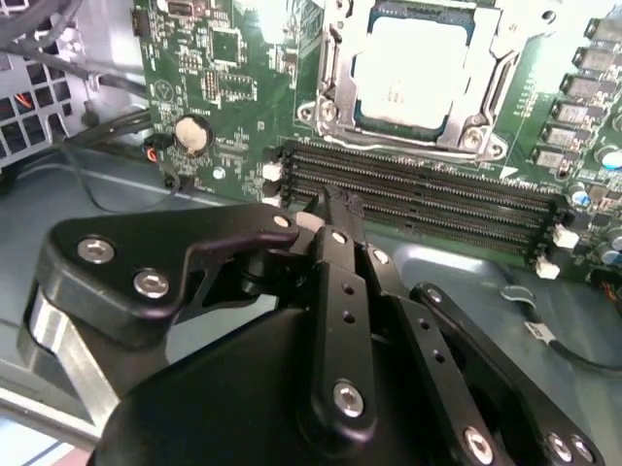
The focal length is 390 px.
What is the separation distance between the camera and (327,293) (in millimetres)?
86

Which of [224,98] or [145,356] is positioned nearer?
[145,356]

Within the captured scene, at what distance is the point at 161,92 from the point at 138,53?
0.031m

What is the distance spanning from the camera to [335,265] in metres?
0.099

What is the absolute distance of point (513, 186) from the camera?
0.188m

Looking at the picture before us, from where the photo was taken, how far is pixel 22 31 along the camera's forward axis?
0.498ft

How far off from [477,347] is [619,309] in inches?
5.46

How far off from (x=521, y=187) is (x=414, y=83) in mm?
74

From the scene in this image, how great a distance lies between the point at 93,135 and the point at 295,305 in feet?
0.736

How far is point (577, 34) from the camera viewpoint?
0.149 m

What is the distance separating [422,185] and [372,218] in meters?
0.034

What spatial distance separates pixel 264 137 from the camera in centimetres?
21.4

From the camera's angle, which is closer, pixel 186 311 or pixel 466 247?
pixel 186 311

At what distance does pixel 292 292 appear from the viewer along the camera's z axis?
110 mm

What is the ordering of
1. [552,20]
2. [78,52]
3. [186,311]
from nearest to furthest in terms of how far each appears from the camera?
[186,311], [552,20], [78,52]

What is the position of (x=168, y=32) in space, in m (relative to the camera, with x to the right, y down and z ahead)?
(-0.073, -0.103, 0.197)

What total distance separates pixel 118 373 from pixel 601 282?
0.231 m

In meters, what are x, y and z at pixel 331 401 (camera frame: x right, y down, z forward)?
(0.004, 0.027, 0.060)

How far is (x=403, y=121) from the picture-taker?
7.08 inches

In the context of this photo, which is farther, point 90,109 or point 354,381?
point 90,109

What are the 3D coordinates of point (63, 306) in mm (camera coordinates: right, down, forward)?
(-43, 13, 66)

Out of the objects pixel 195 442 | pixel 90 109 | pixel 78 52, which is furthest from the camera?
pixel 90 109

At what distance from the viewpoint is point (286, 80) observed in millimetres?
193
